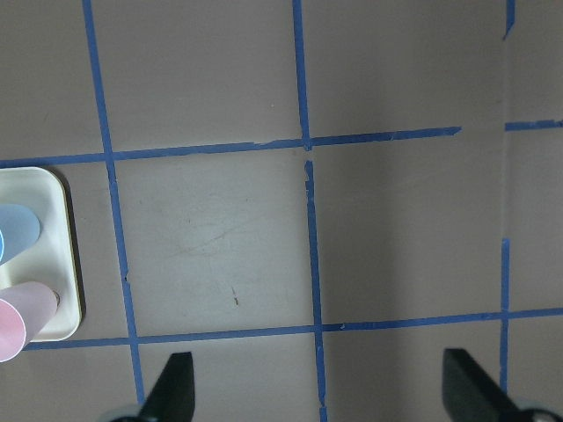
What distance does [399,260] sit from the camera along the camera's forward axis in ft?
1.689

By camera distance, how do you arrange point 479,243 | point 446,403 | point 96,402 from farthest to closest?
point 96,402
point 479,243
point 446,403

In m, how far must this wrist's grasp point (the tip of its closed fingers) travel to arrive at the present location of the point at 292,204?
0.350

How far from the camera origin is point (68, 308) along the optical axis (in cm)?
52.1

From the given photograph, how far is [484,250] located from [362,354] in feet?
0.672

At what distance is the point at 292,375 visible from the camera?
1.772 ft

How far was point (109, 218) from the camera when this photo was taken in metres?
0.507

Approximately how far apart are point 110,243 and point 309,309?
265 mm

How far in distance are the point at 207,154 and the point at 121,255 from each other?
0.169 meters

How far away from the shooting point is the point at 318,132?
1.606 ft

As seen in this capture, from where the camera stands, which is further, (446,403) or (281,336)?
(281,336)

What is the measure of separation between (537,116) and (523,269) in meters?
0.190

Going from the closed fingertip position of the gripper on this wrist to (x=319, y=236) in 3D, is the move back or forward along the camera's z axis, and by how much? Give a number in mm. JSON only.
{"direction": "forward", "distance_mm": 350}

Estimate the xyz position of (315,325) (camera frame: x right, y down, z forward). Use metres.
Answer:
(0.041, 0.147, 0.529)

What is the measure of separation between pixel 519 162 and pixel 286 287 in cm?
32.5

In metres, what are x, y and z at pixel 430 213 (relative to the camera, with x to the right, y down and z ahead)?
(0.181, 0.001, 0.505)

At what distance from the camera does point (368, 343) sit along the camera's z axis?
1.747ft

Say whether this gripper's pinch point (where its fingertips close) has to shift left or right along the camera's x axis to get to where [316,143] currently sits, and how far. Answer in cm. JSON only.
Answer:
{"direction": "right", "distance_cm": 2.6}

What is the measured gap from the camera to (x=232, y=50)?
1.558 ft

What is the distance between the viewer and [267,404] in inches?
21.54

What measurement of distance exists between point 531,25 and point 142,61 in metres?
0.454

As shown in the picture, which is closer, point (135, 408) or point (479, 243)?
point (479, 243)

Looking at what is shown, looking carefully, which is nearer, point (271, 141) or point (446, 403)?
point (446, 403)

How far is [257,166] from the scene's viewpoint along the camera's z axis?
0.497m

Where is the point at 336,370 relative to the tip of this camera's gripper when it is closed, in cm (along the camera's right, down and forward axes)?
(5.7, 15.1, 37.9)

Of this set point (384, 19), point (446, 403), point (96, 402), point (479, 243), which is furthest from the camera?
point (96, 402)

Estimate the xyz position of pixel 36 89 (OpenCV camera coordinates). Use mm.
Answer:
(-294, -147, 483)
